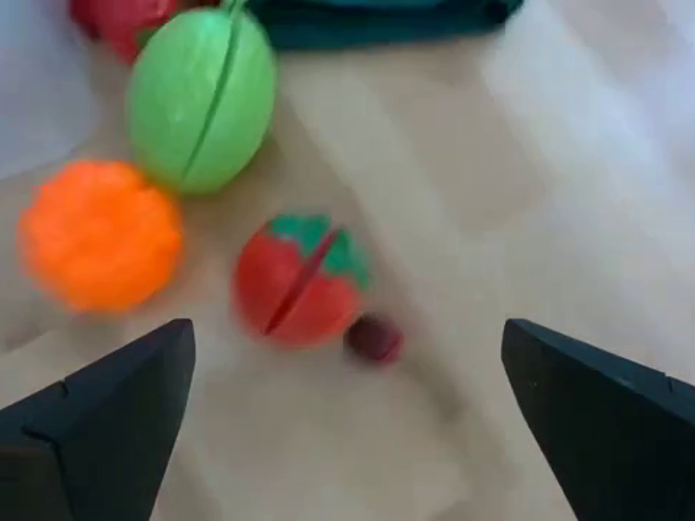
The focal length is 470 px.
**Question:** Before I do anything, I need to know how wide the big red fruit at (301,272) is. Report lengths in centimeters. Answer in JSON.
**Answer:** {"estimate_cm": 4.2}

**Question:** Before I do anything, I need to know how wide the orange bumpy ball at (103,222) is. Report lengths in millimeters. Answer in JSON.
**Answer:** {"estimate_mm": 49}

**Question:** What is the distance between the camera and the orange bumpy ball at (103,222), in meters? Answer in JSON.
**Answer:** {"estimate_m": 0.149}

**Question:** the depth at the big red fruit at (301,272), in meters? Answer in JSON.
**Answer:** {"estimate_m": 0.142}

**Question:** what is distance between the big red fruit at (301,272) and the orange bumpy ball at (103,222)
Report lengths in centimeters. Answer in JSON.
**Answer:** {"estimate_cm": 6.6}

